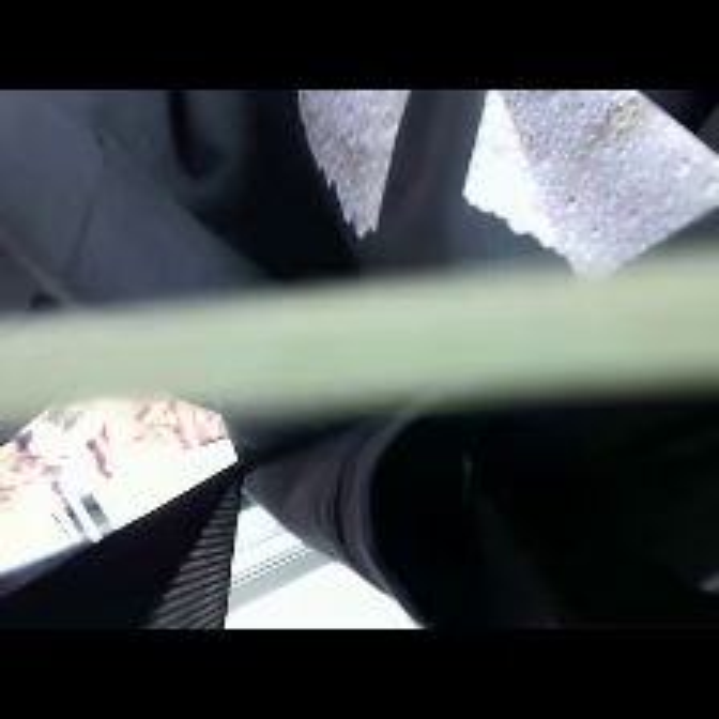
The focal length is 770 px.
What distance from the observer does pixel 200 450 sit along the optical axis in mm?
302

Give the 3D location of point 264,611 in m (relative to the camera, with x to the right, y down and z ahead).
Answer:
(-0.033, 0.111, 0.357)

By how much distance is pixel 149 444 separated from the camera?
0.290 m

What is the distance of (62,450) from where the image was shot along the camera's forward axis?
0.899 ft

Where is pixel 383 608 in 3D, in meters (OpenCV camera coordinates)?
(0.025, 0.124, 0.403)

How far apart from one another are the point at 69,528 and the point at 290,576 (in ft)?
0.381

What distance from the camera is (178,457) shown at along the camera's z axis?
0.976 ft

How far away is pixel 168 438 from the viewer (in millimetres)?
293

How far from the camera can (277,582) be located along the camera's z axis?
0.357 metres

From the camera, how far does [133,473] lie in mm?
289

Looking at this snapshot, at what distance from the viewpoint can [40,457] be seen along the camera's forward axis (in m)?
0.270

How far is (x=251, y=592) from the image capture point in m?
0.350

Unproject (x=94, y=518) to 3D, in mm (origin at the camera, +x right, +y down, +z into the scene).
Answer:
(-89, 54, 286)
